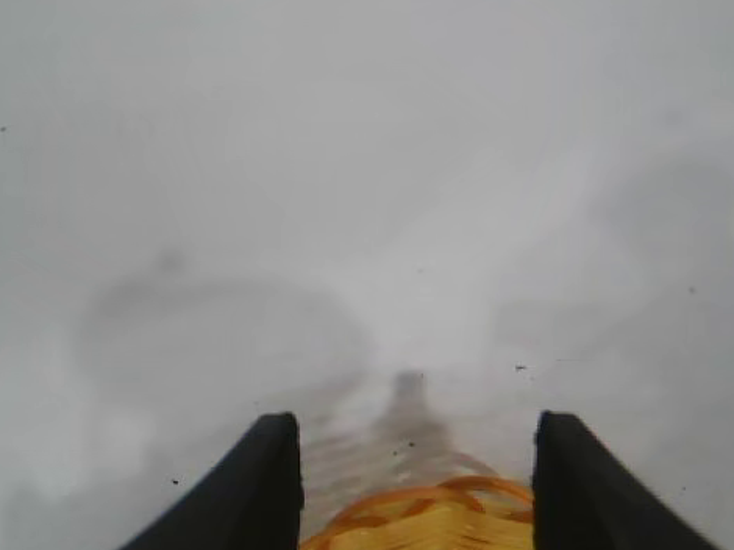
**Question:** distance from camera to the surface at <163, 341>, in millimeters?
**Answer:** Looks like 260 mm.

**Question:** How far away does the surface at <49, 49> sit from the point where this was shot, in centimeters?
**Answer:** Looks like 27.6 cm.

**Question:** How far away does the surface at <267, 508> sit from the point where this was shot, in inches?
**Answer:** Somewhere near 3.9 in.

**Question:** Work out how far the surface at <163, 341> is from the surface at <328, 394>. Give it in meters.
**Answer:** Straight line: 0.055 m.

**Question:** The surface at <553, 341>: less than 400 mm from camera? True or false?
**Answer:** true

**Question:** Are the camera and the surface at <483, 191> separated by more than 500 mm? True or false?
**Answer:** false

